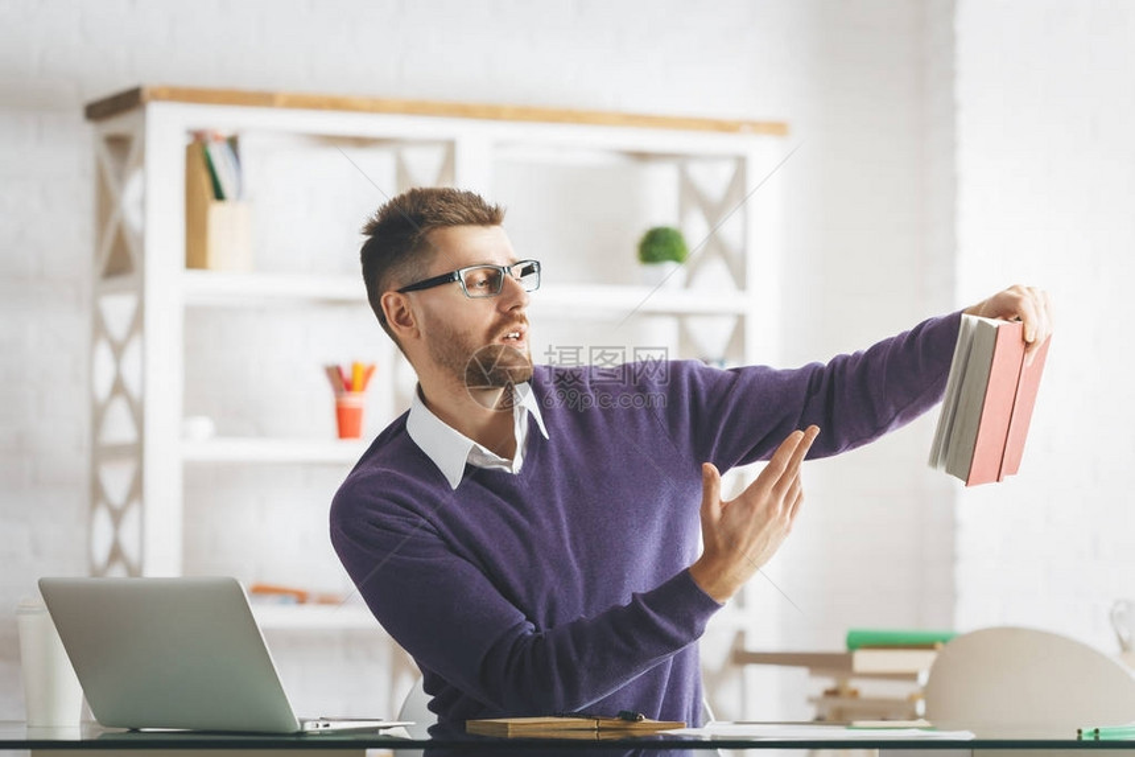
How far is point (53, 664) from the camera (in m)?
3.294
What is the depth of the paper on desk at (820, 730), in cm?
304.6
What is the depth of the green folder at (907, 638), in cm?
479.8
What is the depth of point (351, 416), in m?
5.190
